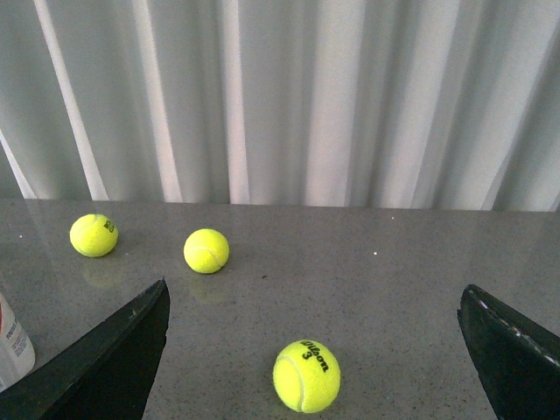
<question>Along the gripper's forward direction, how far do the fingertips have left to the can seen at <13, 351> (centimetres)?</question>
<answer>15.9</answer>
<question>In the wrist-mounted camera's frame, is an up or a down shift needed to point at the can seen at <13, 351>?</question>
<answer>down</answer>
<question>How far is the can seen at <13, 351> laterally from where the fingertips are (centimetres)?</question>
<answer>left: 28.1</answer>
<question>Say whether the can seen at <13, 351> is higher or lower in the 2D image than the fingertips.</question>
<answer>lower</answer>
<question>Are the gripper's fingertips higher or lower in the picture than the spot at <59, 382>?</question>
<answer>higher</answer>
